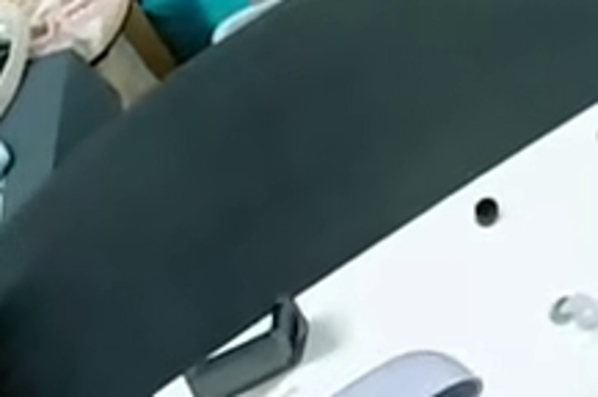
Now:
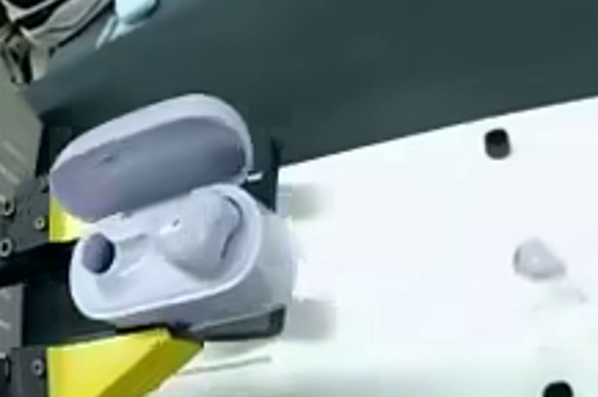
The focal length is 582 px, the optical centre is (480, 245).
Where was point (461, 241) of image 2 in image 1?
[497, 315]
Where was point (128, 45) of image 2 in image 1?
[29, 225]
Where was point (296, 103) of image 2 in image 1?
[258, 234]
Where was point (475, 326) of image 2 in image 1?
[545, 385]
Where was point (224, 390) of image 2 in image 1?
out of view
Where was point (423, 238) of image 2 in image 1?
[461, 326]
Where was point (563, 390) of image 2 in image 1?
out of view
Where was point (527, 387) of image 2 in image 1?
out of view
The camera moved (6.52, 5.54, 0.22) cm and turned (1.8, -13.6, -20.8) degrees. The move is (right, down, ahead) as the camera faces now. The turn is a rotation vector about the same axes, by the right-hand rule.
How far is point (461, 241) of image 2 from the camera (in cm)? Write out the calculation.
In image 1: (497, 315)
Lens distortion: small
Without the rotation = (497, 315) rotated by (-1.8, 13.6, 20.8) degrees = (605, 363)
Disparity in x = 605 - 461 = 144 px
Pixels from centre = 605 - 480 = 125 px
Depth = (focal length × move right - pixels from centre × move ahead) / disparity = (582 × 6.52 - 125 × 0.22) / 144 = (3794.64 - 27.5) / 144 = 3767.14 / 144 = 26.2 cm
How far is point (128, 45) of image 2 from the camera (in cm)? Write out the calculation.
In image 1: (29, 225)
Lens distortion: too large to triangulate
Depth ≈ 35.8 cm
